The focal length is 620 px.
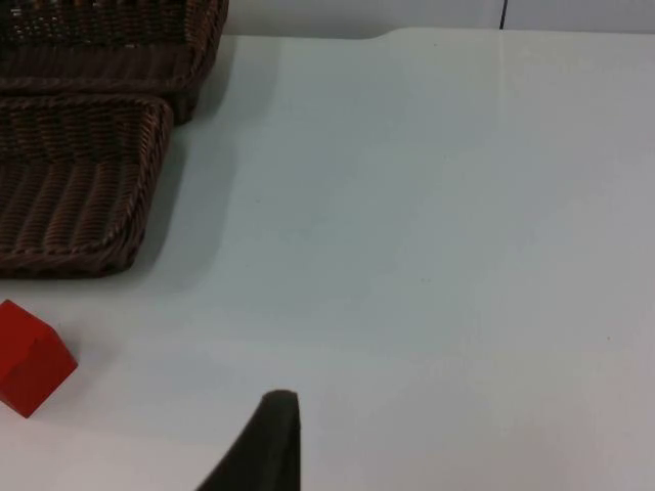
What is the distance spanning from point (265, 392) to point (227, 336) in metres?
0.06

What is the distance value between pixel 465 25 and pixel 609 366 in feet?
1.47

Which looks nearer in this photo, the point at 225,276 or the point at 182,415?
the point at 182,415

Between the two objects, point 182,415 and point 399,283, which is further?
point 399,283

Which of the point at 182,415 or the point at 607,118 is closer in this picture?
the point at 182,415

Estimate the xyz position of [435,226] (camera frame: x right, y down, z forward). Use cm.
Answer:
(9.2, -3.1, 52.8)

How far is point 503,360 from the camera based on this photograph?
44.2 centimetres

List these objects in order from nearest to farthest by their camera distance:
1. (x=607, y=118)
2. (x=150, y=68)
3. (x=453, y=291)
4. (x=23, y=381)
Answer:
(x=23, y=381), (x=453, y=291), (x=607, y=118), (x=150, y=68)

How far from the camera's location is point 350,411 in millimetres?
422

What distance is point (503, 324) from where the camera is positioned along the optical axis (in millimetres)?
461

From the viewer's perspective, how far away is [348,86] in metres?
0.66

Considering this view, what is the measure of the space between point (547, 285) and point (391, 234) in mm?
129

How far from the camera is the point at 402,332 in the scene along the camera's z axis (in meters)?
0.46

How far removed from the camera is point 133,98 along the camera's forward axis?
0.55 metres

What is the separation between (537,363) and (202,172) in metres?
0.34

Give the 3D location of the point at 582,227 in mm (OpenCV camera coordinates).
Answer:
(212, -30, 519)

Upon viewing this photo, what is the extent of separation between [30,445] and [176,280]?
156mm

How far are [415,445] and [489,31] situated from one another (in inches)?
20.18

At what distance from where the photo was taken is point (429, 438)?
0.41 metres

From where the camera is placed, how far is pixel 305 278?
1.634ft

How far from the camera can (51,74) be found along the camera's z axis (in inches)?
26.45

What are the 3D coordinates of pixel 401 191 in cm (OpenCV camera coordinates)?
(6.7, -6.4, 55.7)

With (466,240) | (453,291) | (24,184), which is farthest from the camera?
(24,184)
